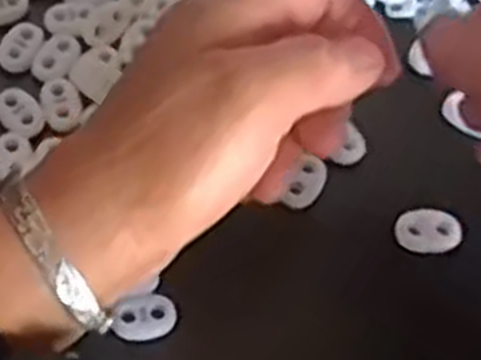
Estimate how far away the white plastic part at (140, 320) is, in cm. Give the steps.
Endpoints: (114, 317), (178, 317)
True size ≈ 2.2 cm
Size in pixels = 178 - 114 = 64 px
Focal length ≈ 1010 px
Depth = focal length * true size / size in pixels = 1010 * 2.2 / 64 = 34.7 cm
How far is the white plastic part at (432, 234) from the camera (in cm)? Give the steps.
Endpoints: (393, 232), (463, 232)
True size ≈ 2.5 cm
Size in pixels = 463 - 393 = 70 px
Depth = focal length * true size / size in pixels = 1010 * 2.5 / 70 = 36.1 cm
